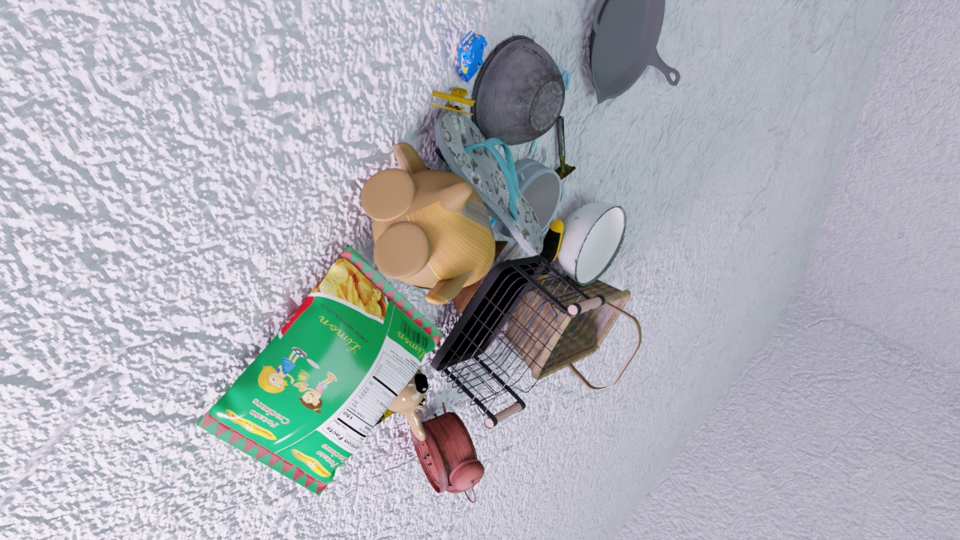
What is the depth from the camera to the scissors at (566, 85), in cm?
100.5
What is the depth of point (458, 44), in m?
0.782
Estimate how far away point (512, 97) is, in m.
0.866
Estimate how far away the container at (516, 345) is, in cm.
105.0
